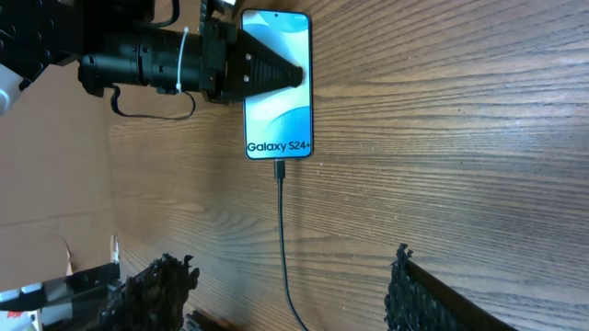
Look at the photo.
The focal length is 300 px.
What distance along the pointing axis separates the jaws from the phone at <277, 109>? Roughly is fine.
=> 25 centimeters forward.
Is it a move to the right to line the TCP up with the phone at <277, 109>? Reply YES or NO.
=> NO
